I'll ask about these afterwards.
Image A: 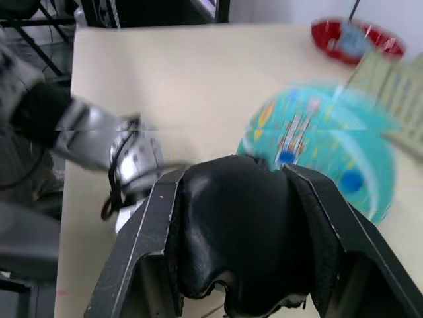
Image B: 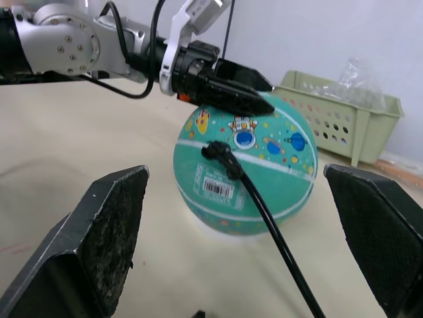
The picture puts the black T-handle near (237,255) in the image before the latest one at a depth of 6.4 centimeters.
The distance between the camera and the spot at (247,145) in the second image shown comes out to 25.0 centimeters.
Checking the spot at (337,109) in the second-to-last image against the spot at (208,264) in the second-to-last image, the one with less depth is the spot at (208,264) in the second-to-last image.
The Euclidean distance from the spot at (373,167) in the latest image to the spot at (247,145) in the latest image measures 38.4 centimeters.
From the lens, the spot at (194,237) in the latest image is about 30.3 centimeters away.
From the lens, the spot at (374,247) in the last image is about 7.2 centimeters away.
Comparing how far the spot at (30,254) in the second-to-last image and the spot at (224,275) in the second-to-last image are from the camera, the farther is the spot at (30,254) in the second-to-last image.
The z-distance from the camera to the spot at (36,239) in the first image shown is 41.9 centimeters.
